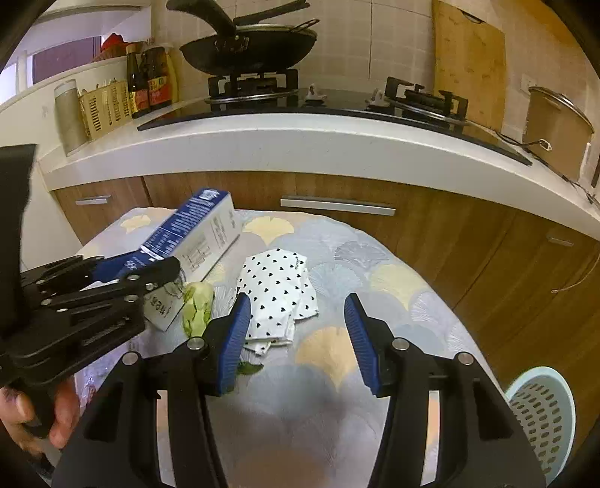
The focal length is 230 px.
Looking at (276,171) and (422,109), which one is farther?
(422,109)

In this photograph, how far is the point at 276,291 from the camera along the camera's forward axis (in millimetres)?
174

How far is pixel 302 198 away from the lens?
0.926 ft

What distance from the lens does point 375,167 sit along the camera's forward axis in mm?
232

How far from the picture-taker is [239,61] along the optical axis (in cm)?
32.9

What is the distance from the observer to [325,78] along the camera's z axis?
615mm

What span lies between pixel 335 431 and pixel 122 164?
1.344 ft

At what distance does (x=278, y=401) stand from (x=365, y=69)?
0.839 metres

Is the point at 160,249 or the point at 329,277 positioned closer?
the point at 160,249

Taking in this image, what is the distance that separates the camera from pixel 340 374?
0.491 feet

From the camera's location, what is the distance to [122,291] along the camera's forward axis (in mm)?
98

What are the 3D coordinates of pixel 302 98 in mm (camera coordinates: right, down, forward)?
(6, -261, 354)

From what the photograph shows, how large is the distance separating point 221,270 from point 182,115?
0.290 metres

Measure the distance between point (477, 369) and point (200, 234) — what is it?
20.3 cm

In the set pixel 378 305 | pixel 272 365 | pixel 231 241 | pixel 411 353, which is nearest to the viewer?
pixel 411 353

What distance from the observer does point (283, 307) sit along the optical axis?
0.536ft

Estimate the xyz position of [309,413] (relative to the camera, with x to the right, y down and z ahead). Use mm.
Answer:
(7, 116, 129)

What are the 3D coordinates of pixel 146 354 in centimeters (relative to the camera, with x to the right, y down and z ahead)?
(-13.0, 9.4, 14.9)

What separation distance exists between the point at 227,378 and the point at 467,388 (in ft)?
0.275

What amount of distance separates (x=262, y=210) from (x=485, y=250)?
369 mm

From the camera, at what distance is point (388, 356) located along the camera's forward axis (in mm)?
73

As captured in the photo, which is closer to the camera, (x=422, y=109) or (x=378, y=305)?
(x=378, y=305)

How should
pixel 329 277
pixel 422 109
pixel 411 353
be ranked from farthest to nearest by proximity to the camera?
1. pixel 422 109
2. pixel 329 277
3. pixel 411 353
